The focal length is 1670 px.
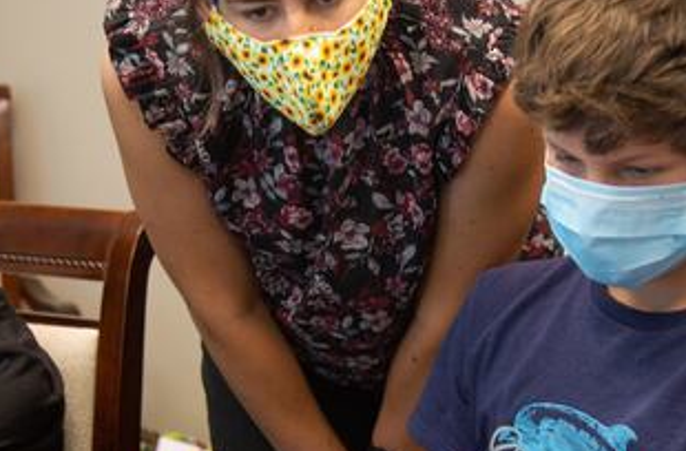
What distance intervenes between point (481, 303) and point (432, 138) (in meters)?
0.24

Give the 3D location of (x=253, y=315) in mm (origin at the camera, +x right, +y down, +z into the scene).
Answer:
(-94, 94, 1748)

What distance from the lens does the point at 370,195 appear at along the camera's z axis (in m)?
1.64

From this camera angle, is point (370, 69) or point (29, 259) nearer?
point (370, 69)

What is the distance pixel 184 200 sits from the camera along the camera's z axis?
1.68 m

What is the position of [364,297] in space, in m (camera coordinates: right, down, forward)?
(0.02, 0.07, 1.68)

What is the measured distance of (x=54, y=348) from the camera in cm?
188

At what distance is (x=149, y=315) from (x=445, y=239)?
2.07 metres

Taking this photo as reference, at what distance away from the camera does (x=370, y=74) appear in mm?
1591

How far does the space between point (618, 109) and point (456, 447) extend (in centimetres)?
33

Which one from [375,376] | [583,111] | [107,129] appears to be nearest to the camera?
[583,111]

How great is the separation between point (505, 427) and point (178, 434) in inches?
91.7

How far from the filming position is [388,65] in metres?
1.61

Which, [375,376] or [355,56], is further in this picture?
[375,376]

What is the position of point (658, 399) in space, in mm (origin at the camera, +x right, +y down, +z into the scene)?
(235, 130, 1251)

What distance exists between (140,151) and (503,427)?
1.74 feet

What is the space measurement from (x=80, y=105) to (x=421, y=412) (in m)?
2.41

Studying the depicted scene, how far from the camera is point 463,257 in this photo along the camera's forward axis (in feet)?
5.44

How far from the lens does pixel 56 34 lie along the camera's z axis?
373 cm

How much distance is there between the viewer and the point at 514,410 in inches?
52.6

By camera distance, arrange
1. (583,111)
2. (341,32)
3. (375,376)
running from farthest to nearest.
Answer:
(375,376) → (341,32) → (583,111)

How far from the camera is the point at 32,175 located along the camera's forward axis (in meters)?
3.78
